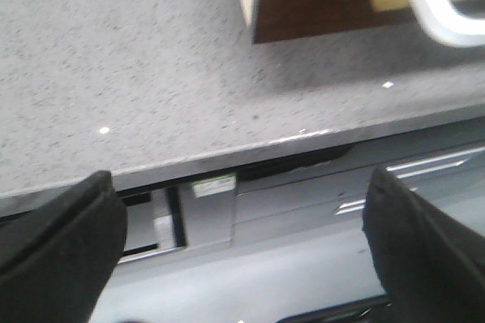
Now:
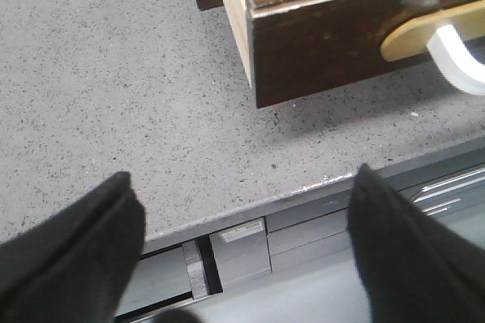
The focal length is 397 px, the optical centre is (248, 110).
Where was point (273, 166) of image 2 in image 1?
[255, 117]
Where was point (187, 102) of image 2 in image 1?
[176, 50]
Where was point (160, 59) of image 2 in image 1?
[152, 8]
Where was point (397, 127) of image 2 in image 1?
[372, 94]
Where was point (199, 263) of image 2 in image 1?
[168, 217]
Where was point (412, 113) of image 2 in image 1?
[385, 83]
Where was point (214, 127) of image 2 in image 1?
[200, 76]
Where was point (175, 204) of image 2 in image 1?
[158, 141]
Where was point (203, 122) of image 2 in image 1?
[191, 70]
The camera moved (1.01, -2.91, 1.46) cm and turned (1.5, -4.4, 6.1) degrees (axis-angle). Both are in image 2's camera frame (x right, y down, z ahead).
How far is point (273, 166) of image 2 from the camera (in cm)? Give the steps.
Match in image 1: (255, 117)
Lens distortion: small
Without the rotation = (255, 117) rotated by (-1.5, 4.4, -6.1) degrees = (287, 125)
Shift in y = 125 − 166 = -41 px
Pixels from centre = 125 − 110 = 15 px
Depth = (focal length × move down − pixels from centre × move ahead) ÷ shift = (397 × (-2.91) − 15 × 1.46) ÷ (-41) = (-1155.27 − 21.9) ÷ (-41) = -1177.17 ÷ (-41) = 28.7 cm
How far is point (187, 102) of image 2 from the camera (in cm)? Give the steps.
Match in image 1: (176, 50)
Lens distortion: small
Without the rotation = (176, 50) rotated by (-1.5, 4.4, -6.1) degrees = (202, 67)
Shift in y = 67 − 102 = -35 px
Pixels from centre = 67 − 110 = -43 px
Depth = (focal length × move down − pixels from centre × move ahead) ÷ shift = (397 × (-2.91) − (-43) × 1.46) ÷ (-35) = (-1155.27 − (-62.78)) ÷ (-35) = -1092.49 ÷ (-35) = 31.2 cm
